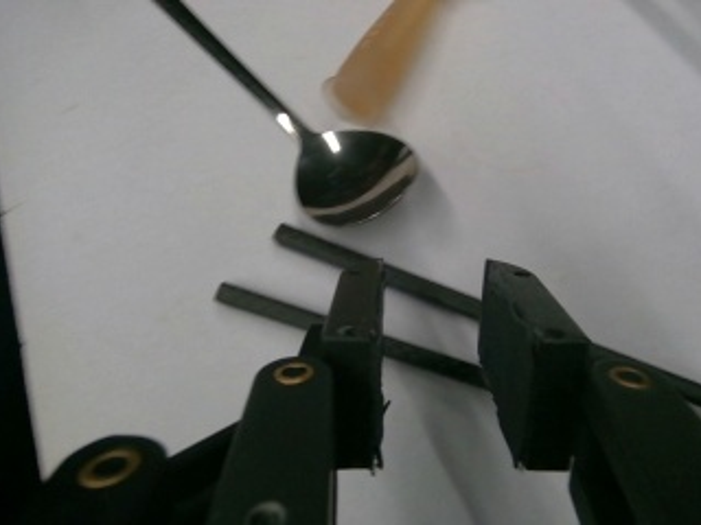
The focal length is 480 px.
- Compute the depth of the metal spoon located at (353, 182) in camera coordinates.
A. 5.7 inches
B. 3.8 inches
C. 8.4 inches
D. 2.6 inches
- A
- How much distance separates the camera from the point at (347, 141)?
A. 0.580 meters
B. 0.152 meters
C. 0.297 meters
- B
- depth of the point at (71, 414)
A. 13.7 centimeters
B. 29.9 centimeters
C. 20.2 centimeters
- A
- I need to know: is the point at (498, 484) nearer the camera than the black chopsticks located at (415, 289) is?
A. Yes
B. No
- A
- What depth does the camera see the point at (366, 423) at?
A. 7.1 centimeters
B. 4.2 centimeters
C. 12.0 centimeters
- A
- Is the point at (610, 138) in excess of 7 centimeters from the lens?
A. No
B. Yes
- B
